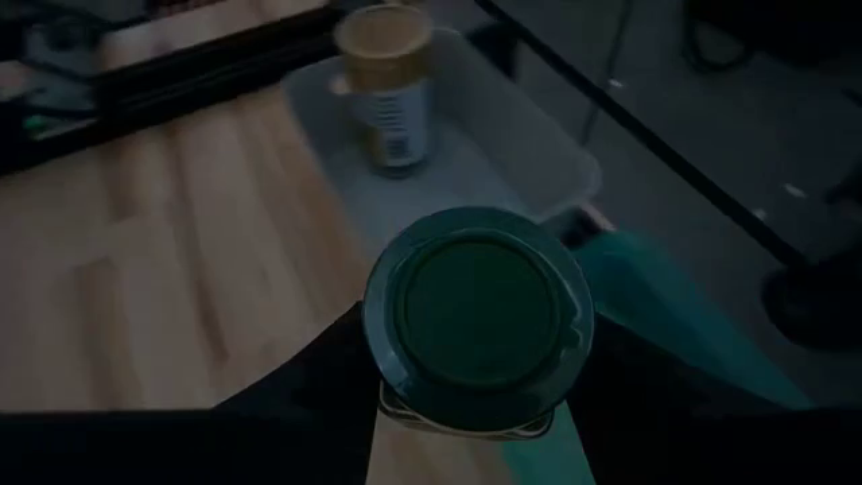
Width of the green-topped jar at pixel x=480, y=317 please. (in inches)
1.7in
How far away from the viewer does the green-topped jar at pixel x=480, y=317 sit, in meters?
0.083m
